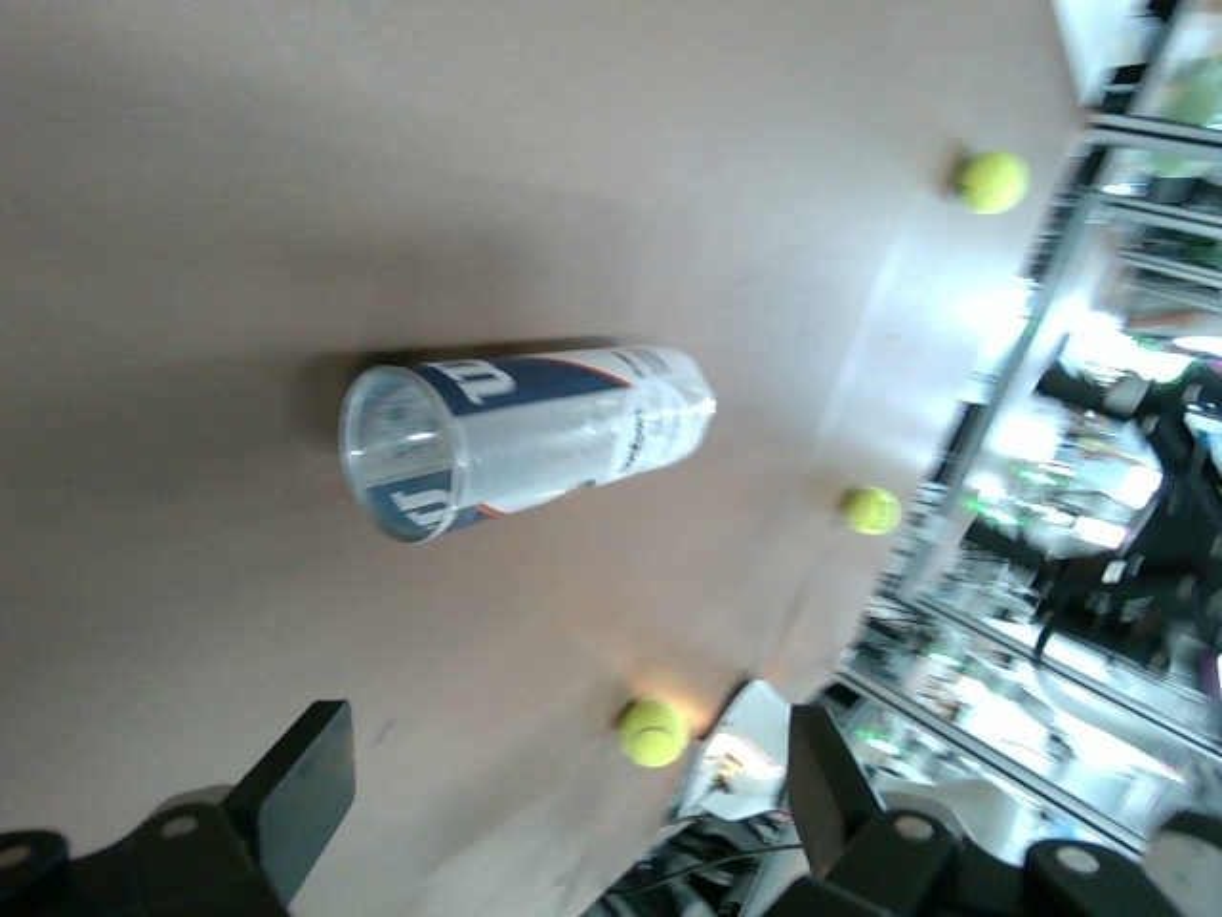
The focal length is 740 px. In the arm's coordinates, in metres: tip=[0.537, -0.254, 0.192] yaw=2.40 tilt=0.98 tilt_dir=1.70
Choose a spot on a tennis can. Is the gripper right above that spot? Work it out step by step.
Tennis can: at (451, 444)
Going straight down, the gripper lands at: (176, 422)
Offset right in the image ≈ 0.073 m
Offset up in the image ≈ -0.020 m
Image right, in the arm's axes = (cos(yaw), sin(yaw)) = (cos(2.40), sin(2.40)) = (-0.737, 0.675)
Image up, in the arm's axes = (-sin(yaw), cos(yaw)) = (-0.675, -0.737)
Move = offset right × image right + offset up × image up = 0.073 × (-0.737, 0.675) + (-0.020) × (-0.675, -0.737) = (-0.040, 0.064) m
New position = tip + move = (0.537, -0.254) + (-0.040, 0.064) = (0.497, -0.190) m
Length of the move = √((-0.040)² + 0.064²) = 0.075 m
Lined up (within 0.02 m)? 0.075 ≥ 0.02, so no
